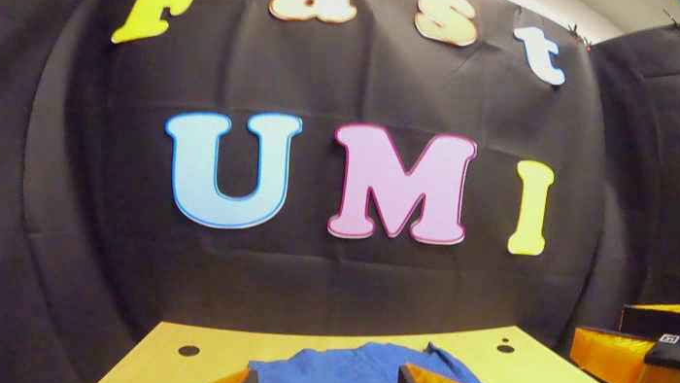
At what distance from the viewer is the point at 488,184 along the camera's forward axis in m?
0.765

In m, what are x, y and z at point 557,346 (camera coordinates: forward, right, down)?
(0.814, 0.839, 0.607)

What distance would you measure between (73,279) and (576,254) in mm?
1585

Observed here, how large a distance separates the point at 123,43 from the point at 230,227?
0.753 m

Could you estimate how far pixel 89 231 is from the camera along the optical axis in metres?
0.689

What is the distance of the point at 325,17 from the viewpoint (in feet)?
2.401

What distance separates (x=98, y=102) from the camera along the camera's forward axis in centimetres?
68.2

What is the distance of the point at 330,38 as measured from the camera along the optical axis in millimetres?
734

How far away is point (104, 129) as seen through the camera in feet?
2.263

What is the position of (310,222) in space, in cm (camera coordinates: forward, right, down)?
(74.2, -7.1, 8.3)

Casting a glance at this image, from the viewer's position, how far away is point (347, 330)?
2.503ft

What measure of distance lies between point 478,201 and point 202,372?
0.839 meters

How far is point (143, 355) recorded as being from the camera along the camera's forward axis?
55.4 centimetres

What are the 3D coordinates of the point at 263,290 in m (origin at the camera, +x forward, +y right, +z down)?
(0.741, -0.196, 0.284)

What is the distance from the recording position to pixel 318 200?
29.18 inches

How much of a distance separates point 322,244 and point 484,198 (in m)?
0.448

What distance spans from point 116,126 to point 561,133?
1.313 metres

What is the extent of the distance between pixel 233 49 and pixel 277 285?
71.9cm
